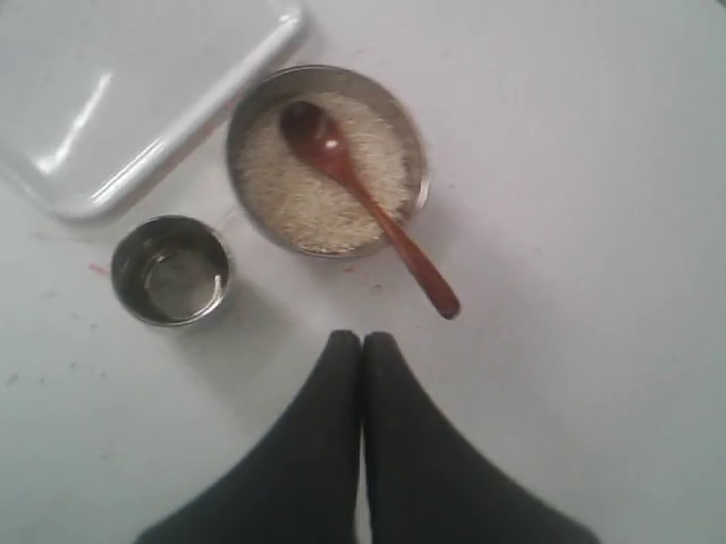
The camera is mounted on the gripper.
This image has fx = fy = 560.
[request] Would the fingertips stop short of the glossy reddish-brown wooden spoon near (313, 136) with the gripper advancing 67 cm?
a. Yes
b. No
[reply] b.
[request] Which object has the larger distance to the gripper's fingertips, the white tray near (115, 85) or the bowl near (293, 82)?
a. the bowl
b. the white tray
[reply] b.
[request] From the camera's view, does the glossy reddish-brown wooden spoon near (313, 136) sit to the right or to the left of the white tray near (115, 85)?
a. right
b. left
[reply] a.
